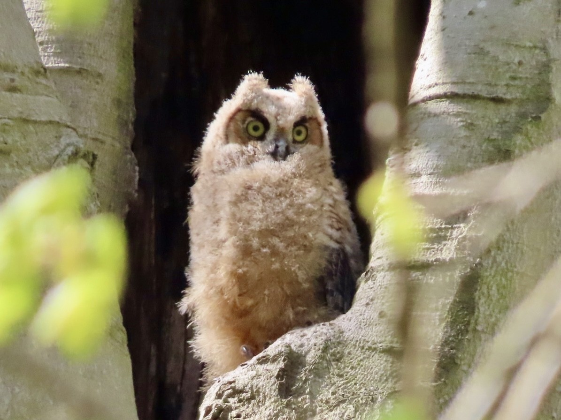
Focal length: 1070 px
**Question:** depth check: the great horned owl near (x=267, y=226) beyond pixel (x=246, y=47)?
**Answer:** no

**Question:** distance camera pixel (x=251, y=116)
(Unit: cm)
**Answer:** 156.3 centimetres

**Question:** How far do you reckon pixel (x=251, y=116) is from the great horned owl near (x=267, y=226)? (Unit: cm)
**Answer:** 22.7 centimetres

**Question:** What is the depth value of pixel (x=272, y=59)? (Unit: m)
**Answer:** 1.910 metres

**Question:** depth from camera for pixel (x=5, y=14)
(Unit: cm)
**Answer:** 115.4 centimetres

